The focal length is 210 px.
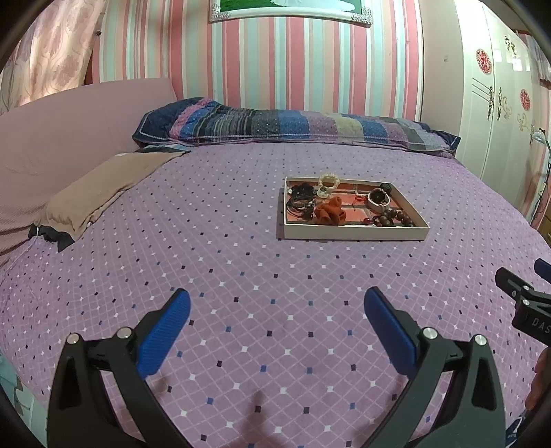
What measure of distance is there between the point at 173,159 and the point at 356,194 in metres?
0.838

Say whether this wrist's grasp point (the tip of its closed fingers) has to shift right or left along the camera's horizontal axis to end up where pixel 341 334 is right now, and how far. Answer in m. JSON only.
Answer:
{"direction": "right", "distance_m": 0.086}

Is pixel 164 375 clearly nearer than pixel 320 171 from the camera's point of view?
Yes

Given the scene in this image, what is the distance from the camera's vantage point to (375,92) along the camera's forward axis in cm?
142.6

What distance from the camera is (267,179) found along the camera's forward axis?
0.675 metres

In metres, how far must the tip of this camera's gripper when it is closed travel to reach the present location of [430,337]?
0.096

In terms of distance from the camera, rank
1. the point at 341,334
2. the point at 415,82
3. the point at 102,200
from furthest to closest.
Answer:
the point at 415,82
the point at 102,200
the point at 341,334

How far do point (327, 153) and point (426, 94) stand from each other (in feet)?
4.751

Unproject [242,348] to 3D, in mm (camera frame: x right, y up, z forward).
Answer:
(-42, -151, 229)

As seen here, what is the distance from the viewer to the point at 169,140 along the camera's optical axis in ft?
3.709

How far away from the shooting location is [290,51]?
129.5 cm

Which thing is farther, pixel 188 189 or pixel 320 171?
pixel 320 171

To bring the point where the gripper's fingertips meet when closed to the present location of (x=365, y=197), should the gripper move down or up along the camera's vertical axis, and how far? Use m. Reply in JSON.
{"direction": "up", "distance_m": 0.113}

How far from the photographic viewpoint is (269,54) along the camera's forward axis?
4.343 feet

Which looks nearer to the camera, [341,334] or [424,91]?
[341,334]

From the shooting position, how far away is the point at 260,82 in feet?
4.833

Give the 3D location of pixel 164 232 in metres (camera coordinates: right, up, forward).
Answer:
(-0.252, -0.014, 0.431)

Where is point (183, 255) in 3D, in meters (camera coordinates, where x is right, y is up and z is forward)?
(-0.174, -0.054, 0.369)

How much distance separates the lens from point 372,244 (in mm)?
399

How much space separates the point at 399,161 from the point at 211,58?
1.674m

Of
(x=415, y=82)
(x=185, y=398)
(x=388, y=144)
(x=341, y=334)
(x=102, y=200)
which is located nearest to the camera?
(x=185, y=398)

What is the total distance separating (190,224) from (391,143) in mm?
1210

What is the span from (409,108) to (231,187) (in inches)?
73.53

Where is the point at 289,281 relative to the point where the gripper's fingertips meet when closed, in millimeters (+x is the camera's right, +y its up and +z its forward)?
(21, -51, 193)

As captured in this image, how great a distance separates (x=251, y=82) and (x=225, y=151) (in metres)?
0.977

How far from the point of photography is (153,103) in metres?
1.211

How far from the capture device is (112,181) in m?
0.640
